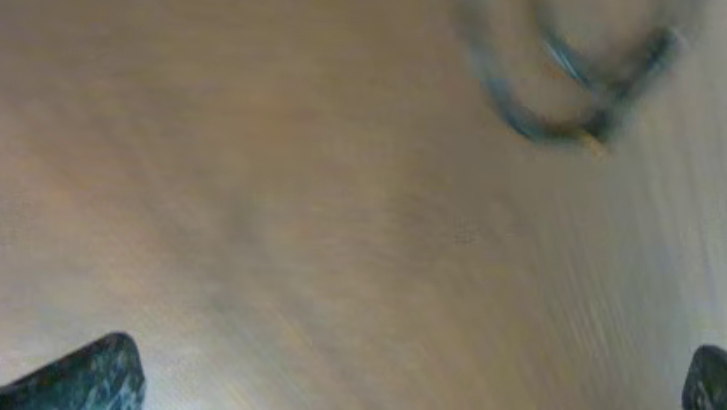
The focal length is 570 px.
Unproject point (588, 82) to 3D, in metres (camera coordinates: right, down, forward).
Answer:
(0.138, -0.075, 0.331)

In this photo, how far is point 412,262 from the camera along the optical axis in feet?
0.984

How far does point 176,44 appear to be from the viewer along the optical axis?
0.226 metres

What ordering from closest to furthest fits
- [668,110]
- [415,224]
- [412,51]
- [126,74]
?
[126,74]
[412,51]
[415,224]
[668,110]

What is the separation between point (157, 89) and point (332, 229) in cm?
9.8

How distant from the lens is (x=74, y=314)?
0.233 metres

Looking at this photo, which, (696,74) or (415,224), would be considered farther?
(696,74)

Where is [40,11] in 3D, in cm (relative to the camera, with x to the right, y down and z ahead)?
(-11.1, -6.8, 20.5)

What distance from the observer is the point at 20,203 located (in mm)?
216

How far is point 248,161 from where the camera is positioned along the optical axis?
9.81 inches

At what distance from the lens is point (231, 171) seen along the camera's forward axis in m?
0.247

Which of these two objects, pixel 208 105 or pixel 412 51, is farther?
pixel 412 51

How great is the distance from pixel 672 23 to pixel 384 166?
23.5cm

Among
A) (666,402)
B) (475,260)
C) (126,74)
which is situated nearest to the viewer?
(126,74)

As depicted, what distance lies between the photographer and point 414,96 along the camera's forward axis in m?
0.278

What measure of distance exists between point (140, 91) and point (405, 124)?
120 mm

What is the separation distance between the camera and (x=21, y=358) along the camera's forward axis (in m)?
0.228

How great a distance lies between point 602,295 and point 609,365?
59mm

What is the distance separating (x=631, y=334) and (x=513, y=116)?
8.19 inches

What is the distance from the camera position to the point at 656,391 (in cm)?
43.7

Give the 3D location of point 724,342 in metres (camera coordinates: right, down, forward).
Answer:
(0.319, 0.123, 0.474)

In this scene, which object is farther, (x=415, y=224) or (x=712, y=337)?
(x=712, y=337)

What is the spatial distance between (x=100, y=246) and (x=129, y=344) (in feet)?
0.485
